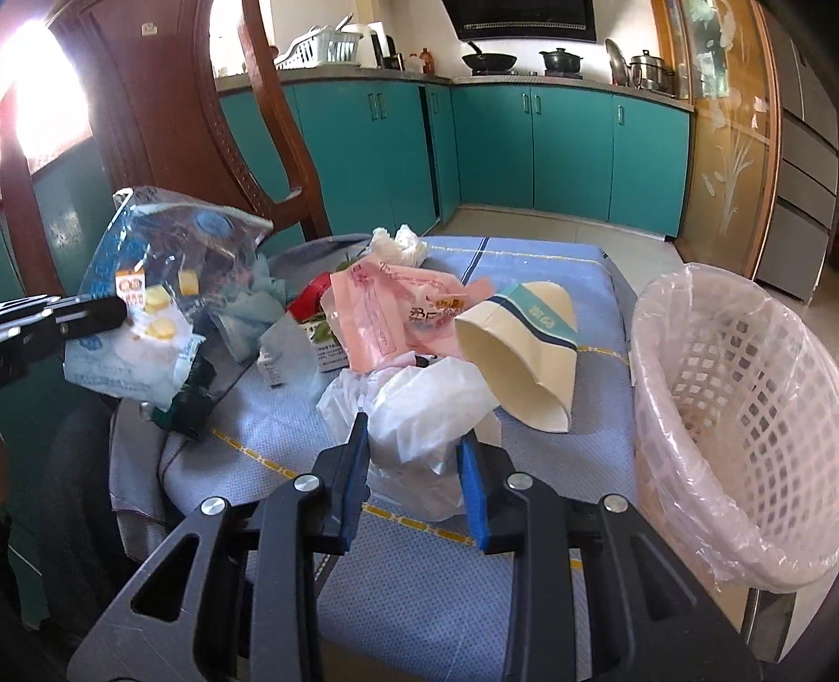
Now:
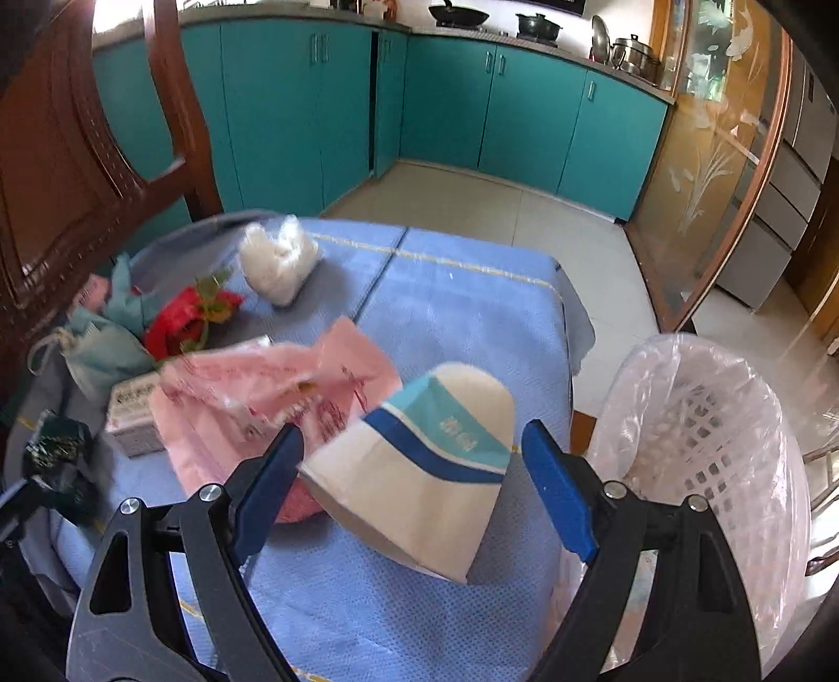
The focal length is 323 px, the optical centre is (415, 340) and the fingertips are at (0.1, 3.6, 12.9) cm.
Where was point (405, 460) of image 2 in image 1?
[515, 318]
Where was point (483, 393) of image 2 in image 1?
[552, 293]
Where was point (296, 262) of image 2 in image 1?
[413, 251]
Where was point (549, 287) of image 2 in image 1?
[597, 263]
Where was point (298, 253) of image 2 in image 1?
[414, 246]
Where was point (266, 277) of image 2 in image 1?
[393, 260]
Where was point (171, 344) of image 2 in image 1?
[319, 305]
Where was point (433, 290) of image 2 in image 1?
[514, 271]
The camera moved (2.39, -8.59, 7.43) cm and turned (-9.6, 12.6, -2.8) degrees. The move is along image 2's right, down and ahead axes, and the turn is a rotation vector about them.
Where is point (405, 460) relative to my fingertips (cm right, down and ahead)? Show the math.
Same point in image 1: (515, 318)
Lens distortion: small
Corrected for the turn = (515, 318) rotated by (9.6, -12.6, 2.8) degrees = (445, 268)
Parallax in y = 268 - 460 = -192 px
Pixels from centre = 268 - 340 = -72 px
Depth = (focal length · move down - pixels from centre · move ahead) / parallax = (323 · (-8.59) - (-72) · 7.43) / (-192) = (-2774.57 - (-534.96)) / (-192) = -2239.61 / (-192) = 11.7 cm
Right of the camera ≈ -0.4 cm
Down from the camera ≈ 4.6 cm
Offset = (right, down, depth) - fingertips = (-0.4, 4.6, 11.7) - (0.1, 3.6, 12.9) = (-0.5, 1.0, -1.2) cm
Between the fingers? yes
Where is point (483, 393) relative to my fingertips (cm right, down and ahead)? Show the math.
Same point in image 1: (552, 293)
Lens distortion: small
Corrected for the turn = (552, 293) rotated by (9.6, -12.6, 2.8) degrees = (481, 246)
Parallax in y = 246 - 393 = -147 px
Pixels from centre = 246 - 340 = -94 px
Depth = (focal length · move down - pixels from centre · move ahead) / parallax = (323 · (-8.59) - (-94) · 7.43) / (-147) = (-2774.57 - (-698.42)) / (-147) = -2076.15 / (-147) = 14.1 cm
Right of the camera = (x - centre x) · depth / focal length = (483 - 415) · 14.1 / 323 = 3.0 cm
Down from the camera = (y - centre y) · depth / focal length = (393 - 340) · 14.1 / 323 = 2.3 cm
Offset = (right, down, depth) - fingertips = (3.0, 2.3, 14.1) - (0.1, 3.6, 12.9) = (2.9, -1.3, 1.2) cm
Between the fingers? maybe
